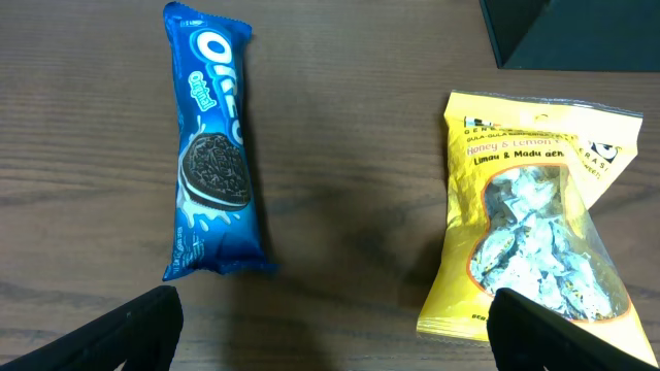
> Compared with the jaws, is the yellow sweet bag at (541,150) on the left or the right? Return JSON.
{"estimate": "right"}
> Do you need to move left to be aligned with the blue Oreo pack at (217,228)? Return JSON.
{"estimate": true}
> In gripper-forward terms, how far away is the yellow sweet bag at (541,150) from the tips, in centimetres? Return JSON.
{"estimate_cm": 9.9}
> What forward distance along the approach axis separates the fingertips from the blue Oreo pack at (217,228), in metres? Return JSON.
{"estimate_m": 0.066}
